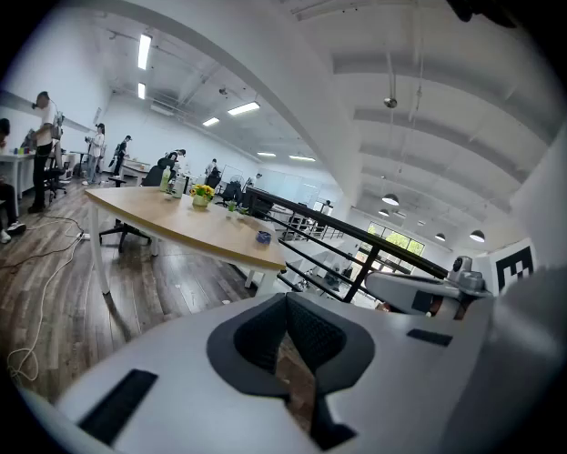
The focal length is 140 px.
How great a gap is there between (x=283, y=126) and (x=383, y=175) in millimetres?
4122

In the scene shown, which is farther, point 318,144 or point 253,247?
point 318,144

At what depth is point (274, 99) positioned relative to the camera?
133.8 cm

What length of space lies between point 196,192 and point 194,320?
42.45 inches

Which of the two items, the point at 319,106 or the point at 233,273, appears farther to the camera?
the point at 319,106

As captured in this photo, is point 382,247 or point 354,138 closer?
point 382,247

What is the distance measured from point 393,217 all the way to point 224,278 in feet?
21.728

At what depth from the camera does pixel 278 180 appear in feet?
19.202

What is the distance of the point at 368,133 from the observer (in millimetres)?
3011

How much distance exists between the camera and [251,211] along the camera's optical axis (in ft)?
5.532

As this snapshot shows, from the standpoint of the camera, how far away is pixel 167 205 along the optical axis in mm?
679

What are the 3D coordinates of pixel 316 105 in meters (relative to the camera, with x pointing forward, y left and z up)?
(1.753, -0.521, 1.948)

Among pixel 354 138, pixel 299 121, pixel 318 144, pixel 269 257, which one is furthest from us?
pixel 354 138

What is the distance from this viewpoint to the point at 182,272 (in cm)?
116.5

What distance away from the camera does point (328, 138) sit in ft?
7.928

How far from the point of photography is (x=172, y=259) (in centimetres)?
125.2

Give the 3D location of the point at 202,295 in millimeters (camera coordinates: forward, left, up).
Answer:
(1040, 715, -603)

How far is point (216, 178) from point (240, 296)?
3.008 meters

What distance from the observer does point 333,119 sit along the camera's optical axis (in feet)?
7.305

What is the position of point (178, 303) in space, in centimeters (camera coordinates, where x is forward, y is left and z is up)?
(83.2, 81.1, -59.2)

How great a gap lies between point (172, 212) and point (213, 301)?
32.84 inches

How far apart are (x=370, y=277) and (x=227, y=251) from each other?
50.8 centimetres

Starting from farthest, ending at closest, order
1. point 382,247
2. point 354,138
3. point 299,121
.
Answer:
point 354,138 > point 299,121 > point 382,247
